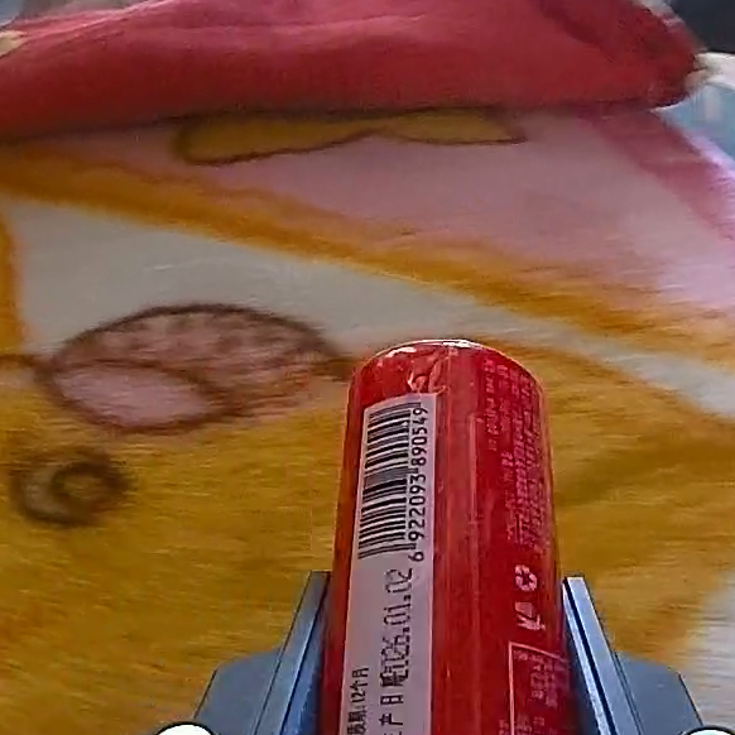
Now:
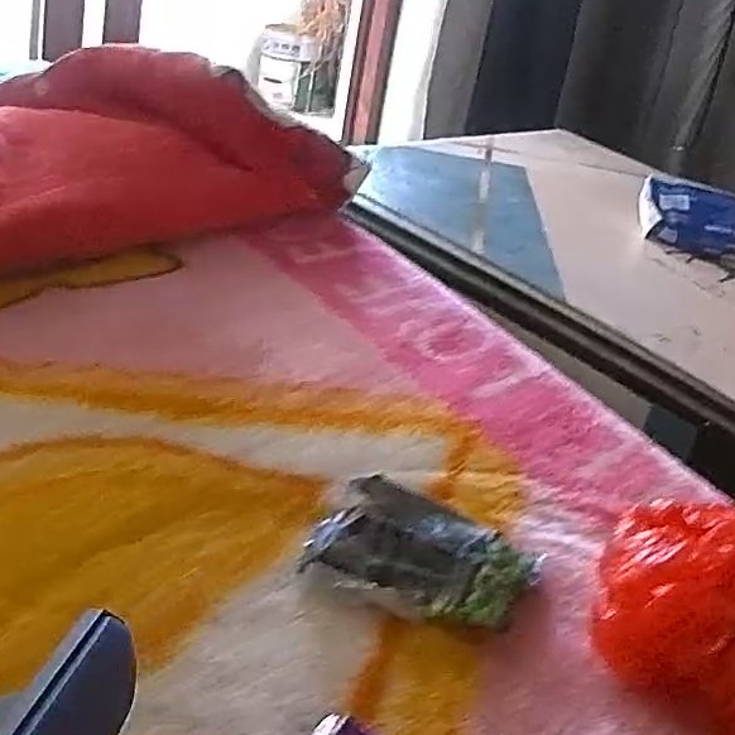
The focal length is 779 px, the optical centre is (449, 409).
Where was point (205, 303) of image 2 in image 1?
[570, 190]
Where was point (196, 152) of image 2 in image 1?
[535, 12]
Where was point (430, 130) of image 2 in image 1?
hidden
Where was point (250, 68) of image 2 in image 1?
out of view
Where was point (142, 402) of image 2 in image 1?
[545, 303]
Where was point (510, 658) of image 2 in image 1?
out of view
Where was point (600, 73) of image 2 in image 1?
out of view
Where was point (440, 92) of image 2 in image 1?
hidden
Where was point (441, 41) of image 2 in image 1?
out of view
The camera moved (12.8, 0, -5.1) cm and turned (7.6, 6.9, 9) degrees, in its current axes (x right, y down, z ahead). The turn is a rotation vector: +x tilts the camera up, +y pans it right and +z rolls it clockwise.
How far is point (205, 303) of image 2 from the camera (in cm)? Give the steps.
In image 1: (570, 190)
Lens distortion: too large to triangulate
Estimated depth ≈ 38.9 cm
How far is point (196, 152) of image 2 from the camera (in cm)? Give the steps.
In image 1: (535, 12)
Lens distortion: too large to triangulate
Estimated depth ≈ 45.1 cm
